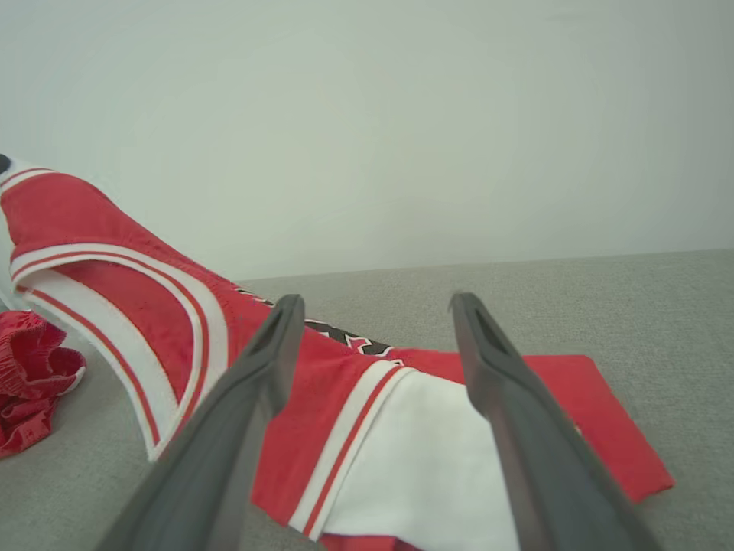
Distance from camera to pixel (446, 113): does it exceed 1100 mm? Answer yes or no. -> no
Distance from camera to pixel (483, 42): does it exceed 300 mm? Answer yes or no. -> yes
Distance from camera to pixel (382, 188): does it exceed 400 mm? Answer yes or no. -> yes
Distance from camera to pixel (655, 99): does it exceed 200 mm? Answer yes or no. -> yes
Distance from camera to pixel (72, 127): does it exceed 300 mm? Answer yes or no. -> yes
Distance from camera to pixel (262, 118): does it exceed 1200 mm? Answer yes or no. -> no
